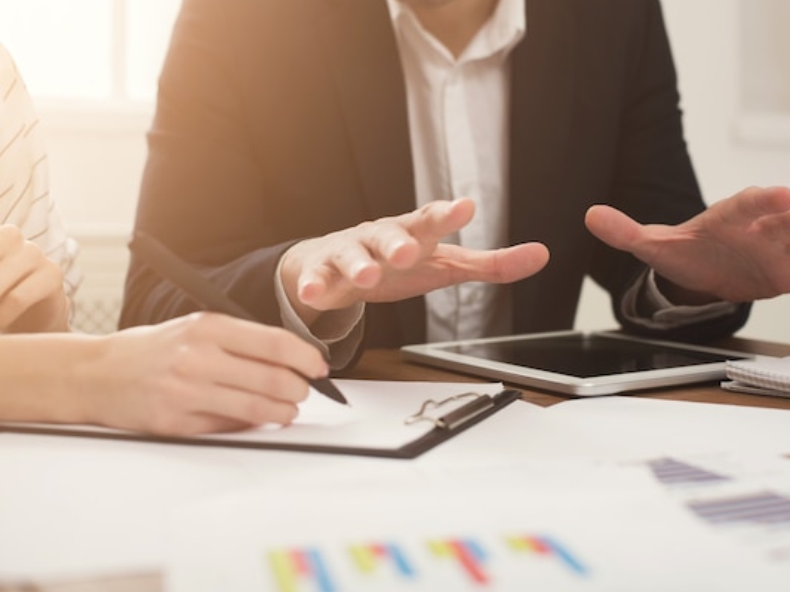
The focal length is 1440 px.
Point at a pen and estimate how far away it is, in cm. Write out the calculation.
Pixel: (206, 293)
Opposite edges: (132, 238), (347, 402)
Span in the image = √((347 − 132)² + (402 − 238)²) = 270 px
Physical span ≈ 15.2 cm
Depth = focal length × physical span / span in the image = 1440 × 15.2 / 270 = 81.1 cm
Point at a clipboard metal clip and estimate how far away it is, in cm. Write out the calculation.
Pixel: (452, 414)
Opposite edges: (405, 422), (492, 401)
Span in the image = √((492 − 405)² + (422 − 401)²) = 89 px
Physical span ≈ 4.9 cm
Depth = focal length × physical span / span in the image = 1440 × 4.9 / 89 = 79.3 cm
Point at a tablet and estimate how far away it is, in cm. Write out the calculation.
Pixel: (578, 361)
Opposite edges: (400, 352), (747, 358)
Span in the image = √((747 − 400)² + (358 − 352)²) = 347 px
Physical span ≈ 23.6 cm
Depth = focal length × physical span / span in the image = 1440 × 23.6 / 347 = 97.9 cm
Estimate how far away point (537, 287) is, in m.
1.401
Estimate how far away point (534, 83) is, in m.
1.395
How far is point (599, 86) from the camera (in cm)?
145.1
